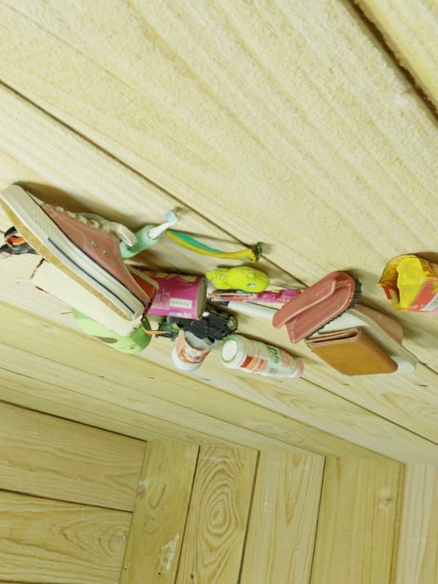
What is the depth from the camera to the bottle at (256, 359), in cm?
152.2
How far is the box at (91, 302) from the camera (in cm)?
107.7
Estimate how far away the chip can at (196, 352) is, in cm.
147.9
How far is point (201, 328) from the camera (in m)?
1.295
